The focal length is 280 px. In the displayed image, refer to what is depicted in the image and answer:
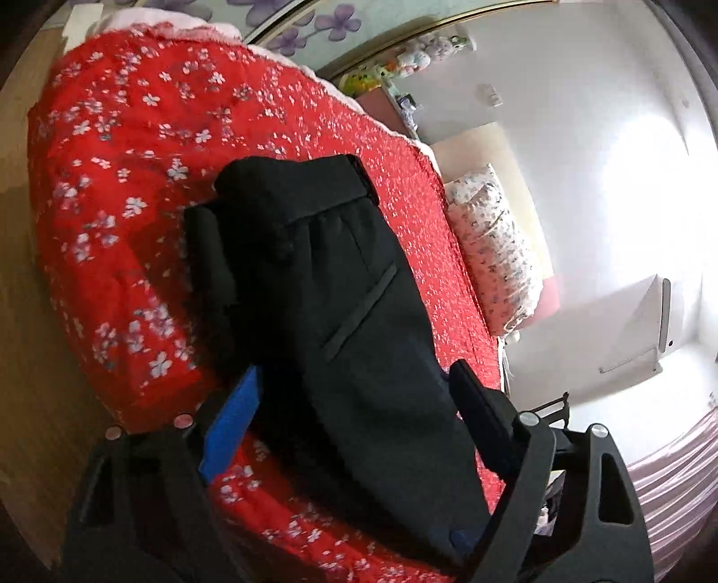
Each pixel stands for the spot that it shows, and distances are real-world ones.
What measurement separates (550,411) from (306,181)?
252.0 cm

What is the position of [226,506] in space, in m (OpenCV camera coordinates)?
(-0.061, 0.096, 0.089)

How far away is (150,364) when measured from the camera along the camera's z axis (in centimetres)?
8.5

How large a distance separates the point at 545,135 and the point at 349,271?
2.169 meters

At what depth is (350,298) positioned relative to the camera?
16.9 centimetres

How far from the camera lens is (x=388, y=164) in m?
0.541

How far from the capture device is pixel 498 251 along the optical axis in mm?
1190

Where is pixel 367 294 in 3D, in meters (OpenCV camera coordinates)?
(0.005, -0.002, 0.186)

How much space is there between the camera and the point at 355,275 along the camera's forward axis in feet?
0.587

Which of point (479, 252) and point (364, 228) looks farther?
point (479, 252)

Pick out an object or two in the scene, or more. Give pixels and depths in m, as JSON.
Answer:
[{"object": "pillow", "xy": [494, 251], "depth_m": 1.192}, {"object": "red floral bedspread", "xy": [135, 189], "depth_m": 0.091}]

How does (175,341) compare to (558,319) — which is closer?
(175,341)

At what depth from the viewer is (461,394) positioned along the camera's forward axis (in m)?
0.099

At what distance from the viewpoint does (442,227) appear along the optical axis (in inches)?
39.91

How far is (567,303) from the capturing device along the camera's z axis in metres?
1.839

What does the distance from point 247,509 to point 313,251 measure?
0.140 m

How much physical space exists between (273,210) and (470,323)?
0.913m

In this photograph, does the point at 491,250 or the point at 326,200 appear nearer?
the point at 326,200
